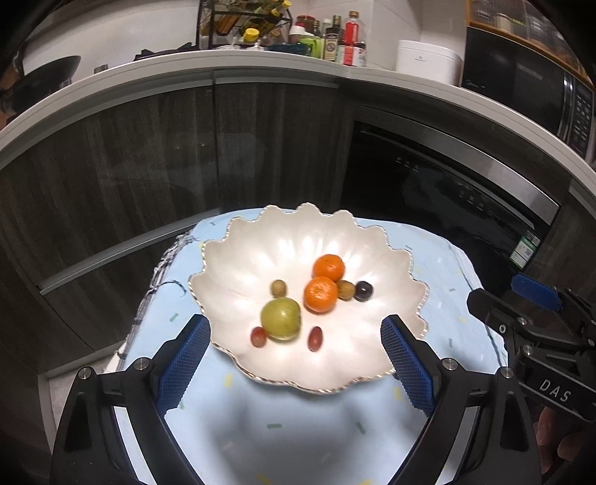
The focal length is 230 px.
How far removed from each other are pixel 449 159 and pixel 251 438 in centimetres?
60.8

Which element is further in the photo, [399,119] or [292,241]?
[399,119]

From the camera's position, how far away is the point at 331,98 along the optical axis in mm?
531

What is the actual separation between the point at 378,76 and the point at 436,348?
23.39 inches

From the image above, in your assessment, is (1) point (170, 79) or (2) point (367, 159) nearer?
(1) point (170, 79)

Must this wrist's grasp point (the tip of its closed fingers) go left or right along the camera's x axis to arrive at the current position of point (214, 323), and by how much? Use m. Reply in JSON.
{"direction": "left", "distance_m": 0.083}

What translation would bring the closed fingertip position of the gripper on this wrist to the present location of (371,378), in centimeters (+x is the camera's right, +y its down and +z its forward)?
(6.8, 7.4, 4.1)

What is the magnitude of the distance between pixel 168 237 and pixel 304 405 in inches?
19.12

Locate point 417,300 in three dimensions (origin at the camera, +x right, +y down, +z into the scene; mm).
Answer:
(151, 56, 250)

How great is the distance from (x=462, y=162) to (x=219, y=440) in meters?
0.62

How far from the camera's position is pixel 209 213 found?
1.795 ft

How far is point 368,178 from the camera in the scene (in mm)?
625

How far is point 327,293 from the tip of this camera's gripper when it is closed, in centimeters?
14.8

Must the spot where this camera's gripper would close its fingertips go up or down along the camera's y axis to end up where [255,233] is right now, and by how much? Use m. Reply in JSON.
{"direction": "up", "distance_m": 0.066}

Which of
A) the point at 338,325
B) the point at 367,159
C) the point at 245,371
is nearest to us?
the point at 245,371

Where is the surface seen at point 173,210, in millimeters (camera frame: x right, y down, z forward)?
(-286, -103, 481)

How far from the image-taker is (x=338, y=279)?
30.6 cm

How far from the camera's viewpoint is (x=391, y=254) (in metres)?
0.31

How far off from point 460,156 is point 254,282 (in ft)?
1.62

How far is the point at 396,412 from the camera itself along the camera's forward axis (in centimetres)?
19.3

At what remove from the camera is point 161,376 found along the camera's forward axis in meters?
0.06

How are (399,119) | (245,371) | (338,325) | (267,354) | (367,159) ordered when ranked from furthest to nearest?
(367,159)
(399,119)
(338,325)
(267,354)
(245,371)

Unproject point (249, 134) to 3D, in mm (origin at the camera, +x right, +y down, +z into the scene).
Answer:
(-107, -280, 478)

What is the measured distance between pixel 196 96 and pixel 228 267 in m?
0.36

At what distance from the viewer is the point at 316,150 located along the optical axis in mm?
624

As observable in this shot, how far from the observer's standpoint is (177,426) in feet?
0.54
